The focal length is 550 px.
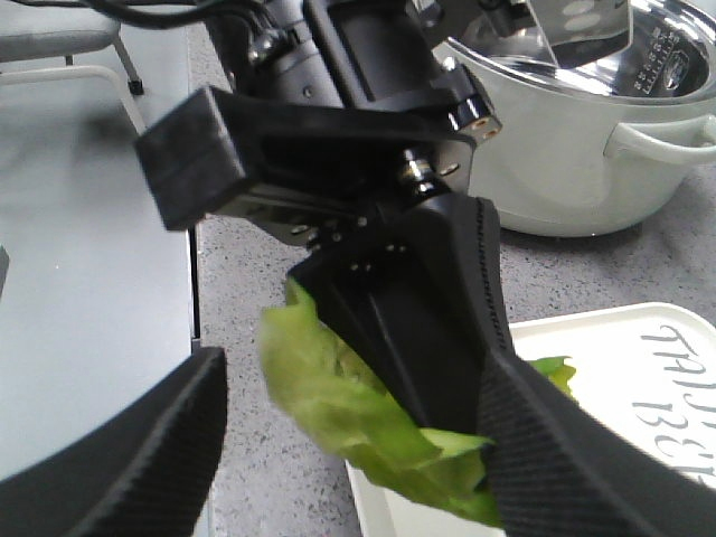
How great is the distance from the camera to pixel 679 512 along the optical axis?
6.4 cm

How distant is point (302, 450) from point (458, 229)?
0.213m

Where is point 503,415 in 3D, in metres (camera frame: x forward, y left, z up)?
(0.105, -0.028, -0.031)

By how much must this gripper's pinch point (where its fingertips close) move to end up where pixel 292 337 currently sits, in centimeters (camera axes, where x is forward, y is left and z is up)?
(2.1, 1.6, 0.8)

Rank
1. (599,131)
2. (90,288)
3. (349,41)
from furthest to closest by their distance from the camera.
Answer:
(90,288)
(599,131)
(349,41)

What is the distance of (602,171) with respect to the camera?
368 millimetres

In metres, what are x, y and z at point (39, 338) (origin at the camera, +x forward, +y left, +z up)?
(1.253, 0.707, -0.192)

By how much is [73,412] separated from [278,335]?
1193mm

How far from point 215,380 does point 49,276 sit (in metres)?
1.457

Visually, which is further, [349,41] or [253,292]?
[253,292]

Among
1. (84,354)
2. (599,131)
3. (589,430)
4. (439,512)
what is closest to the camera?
(589,430)

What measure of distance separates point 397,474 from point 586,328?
288 millimetres

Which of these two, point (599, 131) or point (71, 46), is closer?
point (599, 131)

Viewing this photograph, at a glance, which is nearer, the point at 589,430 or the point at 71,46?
the point at 589,430

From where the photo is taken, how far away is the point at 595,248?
457 millimetres

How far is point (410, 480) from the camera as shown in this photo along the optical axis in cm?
14.2

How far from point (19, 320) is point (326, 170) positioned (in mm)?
1380

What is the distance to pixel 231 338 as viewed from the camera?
1.164 ft

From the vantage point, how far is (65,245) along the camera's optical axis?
4.742 feet

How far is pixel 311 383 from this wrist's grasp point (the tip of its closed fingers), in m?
0.024

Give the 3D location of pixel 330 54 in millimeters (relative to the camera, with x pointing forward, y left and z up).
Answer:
(149, 7, 53)

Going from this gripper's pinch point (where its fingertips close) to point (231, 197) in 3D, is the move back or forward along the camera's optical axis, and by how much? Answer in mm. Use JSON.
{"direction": "back", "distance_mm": 21}

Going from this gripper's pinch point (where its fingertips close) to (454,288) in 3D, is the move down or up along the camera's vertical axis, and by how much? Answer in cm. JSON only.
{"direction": "up", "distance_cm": 2.1}

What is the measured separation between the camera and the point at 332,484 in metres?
0.298

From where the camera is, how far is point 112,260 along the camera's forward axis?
1431mm

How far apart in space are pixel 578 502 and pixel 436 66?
0.422 feet

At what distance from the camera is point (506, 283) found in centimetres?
41.8
